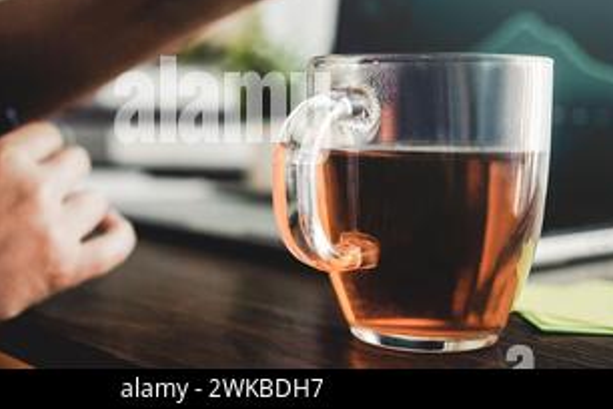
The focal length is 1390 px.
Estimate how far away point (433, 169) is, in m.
0.48
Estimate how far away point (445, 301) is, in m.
0.49
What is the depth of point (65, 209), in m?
0.60
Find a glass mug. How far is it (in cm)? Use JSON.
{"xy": [419, 191], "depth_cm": 48.6}
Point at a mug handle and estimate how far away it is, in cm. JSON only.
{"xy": [305, 181], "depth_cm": 48.9}
